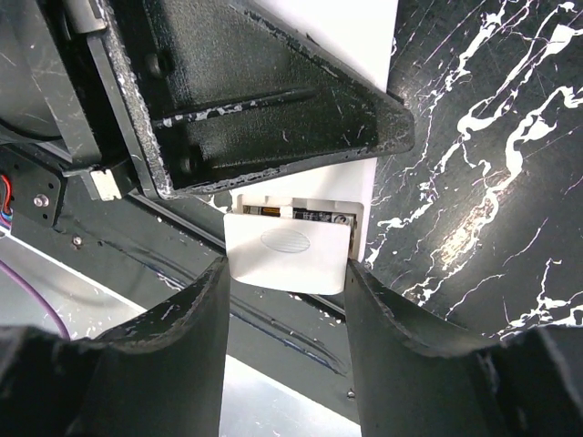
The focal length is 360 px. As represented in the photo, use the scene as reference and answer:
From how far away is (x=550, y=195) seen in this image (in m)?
0.29

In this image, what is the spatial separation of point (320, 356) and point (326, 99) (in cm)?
34.3

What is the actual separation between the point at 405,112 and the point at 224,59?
0.187ft

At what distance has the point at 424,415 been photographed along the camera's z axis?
0.208 feet

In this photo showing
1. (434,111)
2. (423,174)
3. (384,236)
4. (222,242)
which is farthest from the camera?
(222,242)

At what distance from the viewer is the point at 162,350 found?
6.2cm

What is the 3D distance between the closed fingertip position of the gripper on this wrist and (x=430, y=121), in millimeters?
199

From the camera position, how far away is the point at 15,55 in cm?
10.3

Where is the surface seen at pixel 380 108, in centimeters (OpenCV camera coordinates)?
(2.6, -3.5, 10.9)

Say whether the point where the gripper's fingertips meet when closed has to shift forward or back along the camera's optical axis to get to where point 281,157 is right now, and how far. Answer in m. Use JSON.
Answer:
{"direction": "back", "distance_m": 0.031}

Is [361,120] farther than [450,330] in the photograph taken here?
Yes

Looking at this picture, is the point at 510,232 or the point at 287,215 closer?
the point at 287,215

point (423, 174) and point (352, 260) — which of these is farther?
point (423, 174)

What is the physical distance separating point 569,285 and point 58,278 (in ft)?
1.77

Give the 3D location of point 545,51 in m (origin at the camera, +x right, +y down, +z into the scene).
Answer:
(0.177, -0.121, 0.250)

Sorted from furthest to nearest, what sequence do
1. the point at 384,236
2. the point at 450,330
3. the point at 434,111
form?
1. the point at 384,236
2. the point at 434,111
3. the point at 450,330

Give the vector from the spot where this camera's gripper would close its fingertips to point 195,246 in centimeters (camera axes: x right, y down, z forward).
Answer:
(-10.2, 0.5, 22.2)

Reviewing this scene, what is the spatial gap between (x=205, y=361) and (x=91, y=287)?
1.298ft

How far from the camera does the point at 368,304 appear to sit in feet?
0.32

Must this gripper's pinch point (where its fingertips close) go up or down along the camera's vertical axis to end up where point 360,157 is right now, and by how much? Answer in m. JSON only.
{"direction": "up", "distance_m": 0.040}

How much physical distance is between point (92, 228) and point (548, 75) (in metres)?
0.44

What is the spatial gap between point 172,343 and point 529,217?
0.32 m

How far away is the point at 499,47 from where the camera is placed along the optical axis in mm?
254

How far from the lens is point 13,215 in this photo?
1.303ft

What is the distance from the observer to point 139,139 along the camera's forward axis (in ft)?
0.34

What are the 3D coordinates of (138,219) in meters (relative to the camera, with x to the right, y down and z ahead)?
(-0.164, -0.003, 0.371)

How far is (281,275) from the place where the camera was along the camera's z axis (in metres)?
0.15
